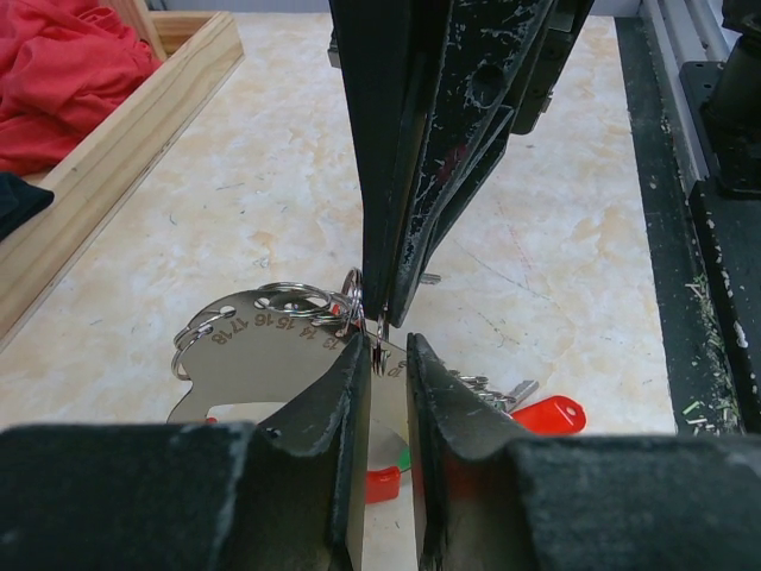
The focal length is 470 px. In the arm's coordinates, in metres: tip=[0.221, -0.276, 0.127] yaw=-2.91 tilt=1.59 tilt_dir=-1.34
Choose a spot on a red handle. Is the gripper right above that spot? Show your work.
Red handle: pixel (559, 415)
Going straight down, the gripper lands at: (389, 346)
Gap right in the image ≈ 0.071 m
Gap up in the image ≈ 0.022 m (measured parallel to the ground, though from here the point appears below the landing spot)
Image right, in the arm's axes = (cos(yaw), sin(yaw)) = (cos(-2.91), sin(-2.91)) = (-0.973, -0.230)
Image up, in the arm's axes = (-sin(yaw), cos(yaw)) = (0.230, -0.973)
Move = gap right * image right + gap up * image up = 0.071 * (-0.973, -0.230) + 0.022 * (0.230, -0.973) = (-0.064, -0.038) m
Goal = tip + move = (0.221, -0.276) + (-0.064, -0.038) = (0.157, -0.314) m
Distance to move = sqrt((-0.064)^2 + (-0.038)^2) = 0.074 m
Lined up (within 0.02 m)? 0.074 >= 0.02, so no
